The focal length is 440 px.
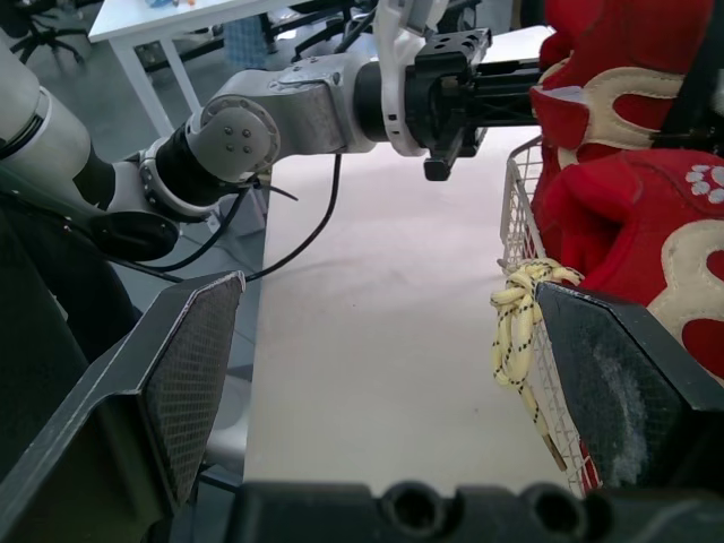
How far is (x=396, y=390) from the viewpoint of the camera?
29.6cm

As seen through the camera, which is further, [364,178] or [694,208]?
[364,178]

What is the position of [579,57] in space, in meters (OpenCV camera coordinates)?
(0.088, -0.084, 0.172)

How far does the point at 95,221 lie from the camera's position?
0.309m

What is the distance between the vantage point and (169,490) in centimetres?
6.8

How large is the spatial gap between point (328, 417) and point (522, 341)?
0.172m

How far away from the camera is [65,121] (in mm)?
275

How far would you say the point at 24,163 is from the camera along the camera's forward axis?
10.29 inches

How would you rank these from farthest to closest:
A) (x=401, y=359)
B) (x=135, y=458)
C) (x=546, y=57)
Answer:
(x=401, y=359), (x=546, y=57), (x=135, y=458)

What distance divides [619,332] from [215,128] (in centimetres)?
27.2

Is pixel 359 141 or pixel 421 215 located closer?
pixel 359 141

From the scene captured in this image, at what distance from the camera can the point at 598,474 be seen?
77mm

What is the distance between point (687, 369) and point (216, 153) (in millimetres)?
291

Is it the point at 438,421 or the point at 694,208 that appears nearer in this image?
the point at 694,208

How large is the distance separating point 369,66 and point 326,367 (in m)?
0.202

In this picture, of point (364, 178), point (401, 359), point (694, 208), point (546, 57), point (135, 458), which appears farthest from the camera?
point (364, 178)

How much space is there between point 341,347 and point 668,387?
0.275 meters

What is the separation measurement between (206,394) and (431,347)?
0.247 metres

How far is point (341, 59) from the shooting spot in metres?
0.268

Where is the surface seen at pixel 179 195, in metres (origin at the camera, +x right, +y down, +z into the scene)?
(-0.135, -0.056, 0.333)

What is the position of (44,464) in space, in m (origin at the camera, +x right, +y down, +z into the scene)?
(-0.038, 0.024, 0.053)

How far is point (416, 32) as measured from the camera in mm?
240

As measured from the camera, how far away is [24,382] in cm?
24.5
